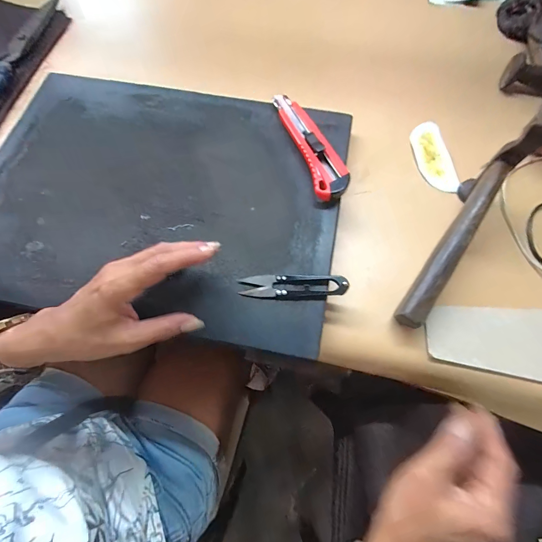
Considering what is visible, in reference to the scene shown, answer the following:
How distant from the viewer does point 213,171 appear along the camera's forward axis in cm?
33.3

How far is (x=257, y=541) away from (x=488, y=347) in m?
1.014

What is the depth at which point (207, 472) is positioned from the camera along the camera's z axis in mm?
367

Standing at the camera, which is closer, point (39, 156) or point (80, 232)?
point (80, 232)

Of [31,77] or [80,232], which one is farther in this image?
[31,77]

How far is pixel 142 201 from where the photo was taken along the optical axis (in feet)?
1.053

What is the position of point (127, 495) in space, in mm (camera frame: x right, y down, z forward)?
(-143, 224, 295)

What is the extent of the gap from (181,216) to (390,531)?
317 mm

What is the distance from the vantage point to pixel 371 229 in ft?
1.098

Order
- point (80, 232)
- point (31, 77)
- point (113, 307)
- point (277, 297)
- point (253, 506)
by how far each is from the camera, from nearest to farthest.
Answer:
point (113, 307), point (277, 297), point (80, 232), point (31, 77), point (253, 506)

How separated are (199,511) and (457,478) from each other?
0.292 meters

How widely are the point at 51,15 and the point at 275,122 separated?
0.413 meters

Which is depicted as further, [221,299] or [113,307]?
[221,299]

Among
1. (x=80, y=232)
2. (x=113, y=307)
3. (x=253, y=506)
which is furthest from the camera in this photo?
(x=253, y=506)

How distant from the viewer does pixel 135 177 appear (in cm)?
33.2

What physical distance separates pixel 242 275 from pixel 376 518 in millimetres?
219

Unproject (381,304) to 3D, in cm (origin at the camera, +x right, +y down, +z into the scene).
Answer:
(11.0, 3.3, 29.4)

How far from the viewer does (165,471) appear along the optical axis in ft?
1.143

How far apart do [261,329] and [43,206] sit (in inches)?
10.60

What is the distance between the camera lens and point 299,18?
67.9 centimetres

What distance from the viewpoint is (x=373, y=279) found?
30.9 centimetres

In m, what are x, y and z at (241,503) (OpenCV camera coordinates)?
(-0.096, 0.755, 0.958)

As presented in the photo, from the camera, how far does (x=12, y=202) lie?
318mm
